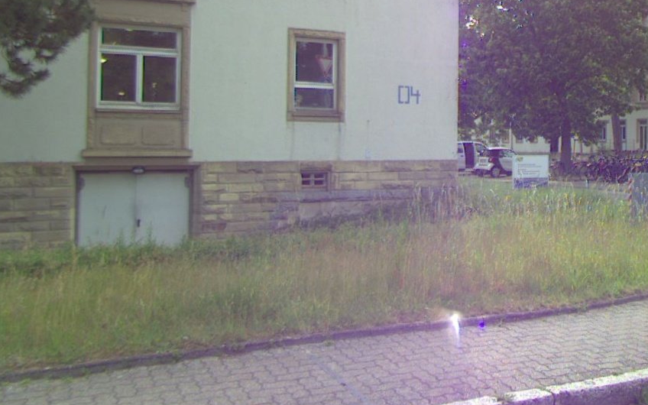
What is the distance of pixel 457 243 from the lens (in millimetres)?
7658

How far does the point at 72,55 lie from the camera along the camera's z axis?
17615 mm

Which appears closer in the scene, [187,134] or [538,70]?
[187,134]

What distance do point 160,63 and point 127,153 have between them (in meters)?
5.76

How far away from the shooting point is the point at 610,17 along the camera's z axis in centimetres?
3060

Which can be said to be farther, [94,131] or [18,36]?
[94,131]

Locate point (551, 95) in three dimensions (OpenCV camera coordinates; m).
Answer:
(10.92, -4.89, 34.89)

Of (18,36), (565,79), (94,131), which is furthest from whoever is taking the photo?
(565,79)

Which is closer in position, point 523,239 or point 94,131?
point 523,239

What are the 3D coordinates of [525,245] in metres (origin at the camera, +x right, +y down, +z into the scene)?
(2.10, 0.45, 7.70)

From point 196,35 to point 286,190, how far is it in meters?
4.25

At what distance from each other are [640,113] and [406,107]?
54.1m

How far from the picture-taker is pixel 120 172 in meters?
18.5

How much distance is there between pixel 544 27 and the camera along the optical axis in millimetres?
31833

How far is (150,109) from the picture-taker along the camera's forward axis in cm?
1820

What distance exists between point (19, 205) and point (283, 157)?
5.75 m

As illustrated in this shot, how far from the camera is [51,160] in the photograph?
17.6 metres

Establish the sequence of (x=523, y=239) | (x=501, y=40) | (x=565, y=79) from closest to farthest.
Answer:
(x=523, y=239), (x=501, y=40), (x=565, y=79)

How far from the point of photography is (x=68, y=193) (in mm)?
17993

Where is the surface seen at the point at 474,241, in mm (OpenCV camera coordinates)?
(1567, 397, 7743)

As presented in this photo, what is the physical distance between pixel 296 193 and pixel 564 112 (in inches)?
746

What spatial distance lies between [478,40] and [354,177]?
15.5 meters

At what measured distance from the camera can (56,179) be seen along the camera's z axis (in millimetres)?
17726
